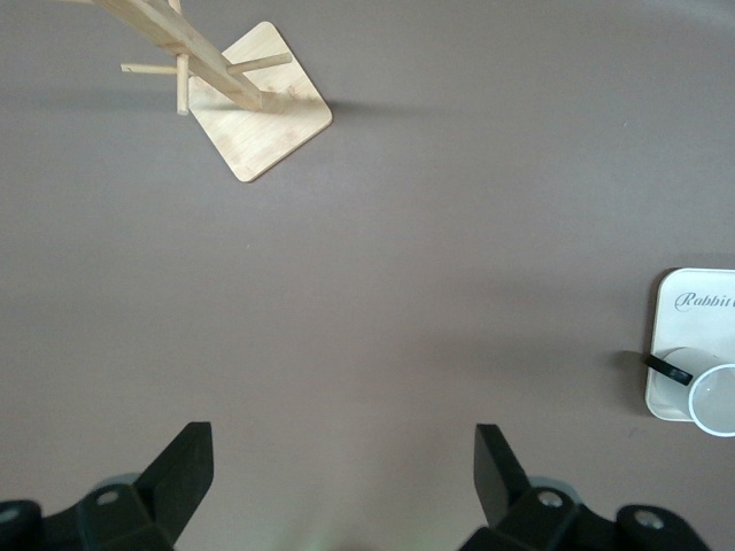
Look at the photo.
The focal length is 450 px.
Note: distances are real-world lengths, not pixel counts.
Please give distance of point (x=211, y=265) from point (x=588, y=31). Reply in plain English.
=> Around 60.8 cm.
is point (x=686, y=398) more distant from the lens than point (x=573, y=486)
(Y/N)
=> N
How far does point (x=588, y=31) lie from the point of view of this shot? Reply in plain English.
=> Point (x=588, y=31) sits about 58.0 cm away.
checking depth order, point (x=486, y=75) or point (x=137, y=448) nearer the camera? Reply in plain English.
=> It's point (x=486, y=75).
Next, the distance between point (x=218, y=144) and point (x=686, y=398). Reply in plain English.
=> 70.6 cm
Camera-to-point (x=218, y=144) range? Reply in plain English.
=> The camera is 61.9 cm from point (x=218, y=144).
